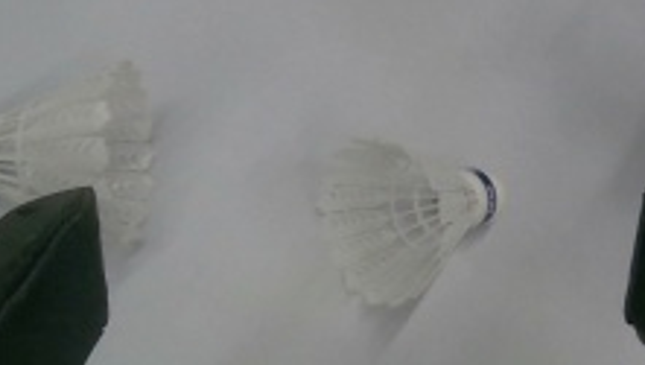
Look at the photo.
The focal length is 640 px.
Between the point at (x=182, y=7) and the point at (x=164, y=211), which is at greater depth? Answer in a sentence.
Given the point at (x=182, y=7) and the point at (x=164, y=211), the farther one from the lens is the point at (x=182, y=7).

Between the point at (x=138, y=237) and the point at (x=582, y=273), which is at greater depth? Answer in a sentence.
Given the point at (x=138, y=237) and the point at (x=582, y=273), the farther one from the lens is the point at (x=582, y=273).

How distant is the point at (x=182, y=7) from the point at (x=164, y=211)? Answer in a sentence.
The real-world distance between the point at (x=164, y=211) and the point at (x=182, y=7) is approximately 10 centimeters.

